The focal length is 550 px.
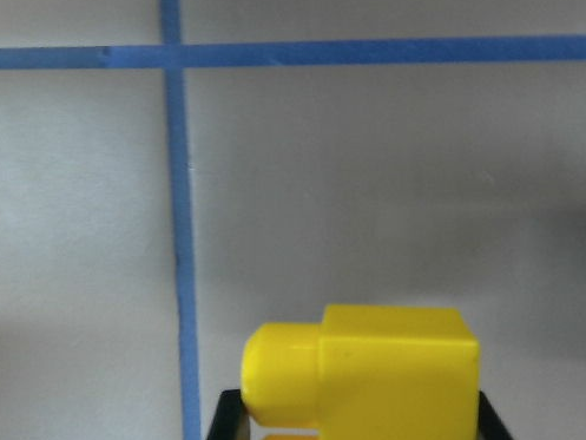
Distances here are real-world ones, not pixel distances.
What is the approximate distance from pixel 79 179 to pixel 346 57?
14.0 centimetres

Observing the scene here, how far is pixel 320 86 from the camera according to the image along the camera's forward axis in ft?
0.78

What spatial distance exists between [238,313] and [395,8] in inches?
6.07

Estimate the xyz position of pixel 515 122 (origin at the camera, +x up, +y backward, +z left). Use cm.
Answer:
(4.1, -22.3, -9.2)

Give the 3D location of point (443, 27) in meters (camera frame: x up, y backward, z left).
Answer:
(0.079, -0.223, -0.062)

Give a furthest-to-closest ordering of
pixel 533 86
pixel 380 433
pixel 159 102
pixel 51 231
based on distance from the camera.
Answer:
pixel 51 231 → pixel 159 102 → pixel 533 86 → pixel 380 433

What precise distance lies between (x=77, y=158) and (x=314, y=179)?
4.56 inches

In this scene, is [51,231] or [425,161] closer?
[425,161]

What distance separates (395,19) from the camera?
0.23 metres

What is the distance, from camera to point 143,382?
0.925 ft

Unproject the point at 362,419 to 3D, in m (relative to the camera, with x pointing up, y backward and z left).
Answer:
(-0.047, -0.128, -0.016)

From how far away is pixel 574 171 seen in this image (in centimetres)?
22.2

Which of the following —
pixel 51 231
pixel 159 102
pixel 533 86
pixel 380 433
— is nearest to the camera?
pixel 380 433

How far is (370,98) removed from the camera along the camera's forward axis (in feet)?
0.77

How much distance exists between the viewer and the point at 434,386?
12.5cm

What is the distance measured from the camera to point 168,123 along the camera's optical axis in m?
0.26

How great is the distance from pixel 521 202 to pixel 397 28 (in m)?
0.09

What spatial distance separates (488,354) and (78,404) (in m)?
0.21

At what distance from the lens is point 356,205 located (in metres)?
0.24

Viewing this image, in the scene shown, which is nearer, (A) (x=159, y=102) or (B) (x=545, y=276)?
(B) (x=545, y=276)

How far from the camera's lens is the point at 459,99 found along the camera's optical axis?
0.23m

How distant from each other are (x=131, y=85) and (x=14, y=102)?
61 mm

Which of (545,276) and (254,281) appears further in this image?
(254,281)
